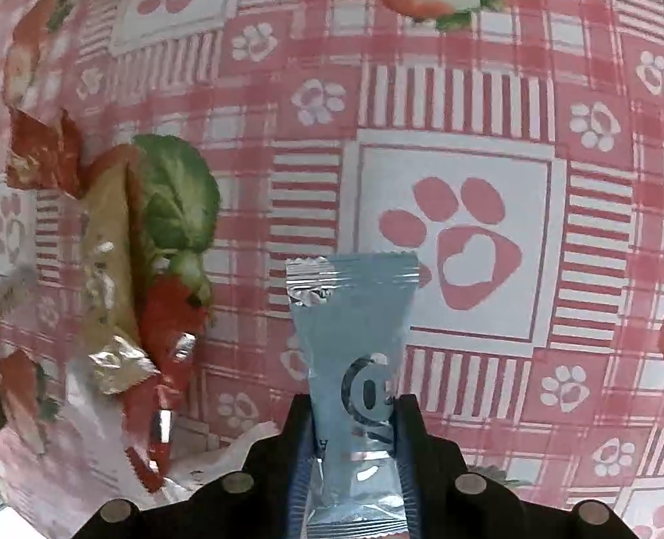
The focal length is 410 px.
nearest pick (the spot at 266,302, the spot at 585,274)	spot at 585,274
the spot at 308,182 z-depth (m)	0.147
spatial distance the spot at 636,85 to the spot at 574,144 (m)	0.040
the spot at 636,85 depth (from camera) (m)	0.110
